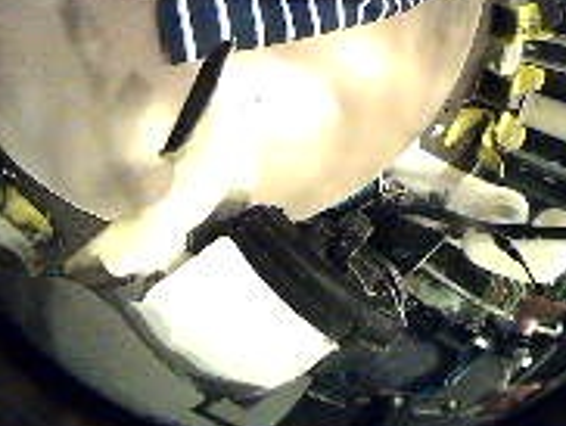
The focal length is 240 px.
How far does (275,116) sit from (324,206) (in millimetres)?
204

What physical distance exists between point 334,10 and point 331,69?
0.068 meters

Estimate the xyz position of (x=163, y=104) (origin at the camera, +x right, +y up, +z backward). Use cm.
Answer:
(-10.1, 7.4, -17.9)

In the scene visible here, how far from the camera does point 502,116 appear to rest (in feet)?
7.699

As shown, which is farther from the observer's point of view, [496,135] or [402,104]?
[496,135]

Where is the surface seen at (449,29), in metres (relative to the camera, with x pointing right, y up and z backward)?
(0.296, 0.266, -0.261)

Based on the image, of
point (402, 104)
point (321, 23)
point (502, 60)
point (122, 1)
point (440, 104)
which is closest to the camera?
point (122, 1)

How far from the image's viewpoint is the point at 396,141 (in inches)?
15.16

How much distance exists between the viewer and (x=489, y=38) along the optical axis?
1682 millimetres

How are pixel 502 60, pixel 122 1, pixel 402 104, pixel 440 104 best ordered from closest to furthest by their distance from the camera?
pixel 122 1
pixel 402 104
pixel 440 104
pixel 502 60

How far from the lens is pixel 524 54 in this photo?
81.76 inches

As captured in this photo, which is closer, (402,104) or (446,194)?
(402,104)

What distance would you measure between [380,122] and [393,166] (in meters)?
0.234

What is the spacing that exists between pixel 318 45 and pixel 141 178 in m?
0.220

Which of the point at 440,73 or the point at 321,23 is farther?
the point at 440,73

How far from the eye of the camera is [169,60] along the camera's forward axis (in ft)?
0.499

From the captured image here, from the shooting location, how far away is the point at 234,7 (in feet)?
0.399

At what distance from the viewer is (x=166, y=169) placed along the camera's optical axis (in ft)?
0.757

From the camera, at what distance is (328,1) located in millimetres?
146

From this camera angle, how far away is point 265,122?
0.233 meters

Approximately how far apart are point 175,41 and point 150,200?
0.172 meters

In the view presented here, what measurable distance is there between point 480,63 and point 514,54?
1113mm

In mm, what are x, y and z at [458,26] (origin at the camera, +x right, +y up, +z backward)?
(335, 285, -269)
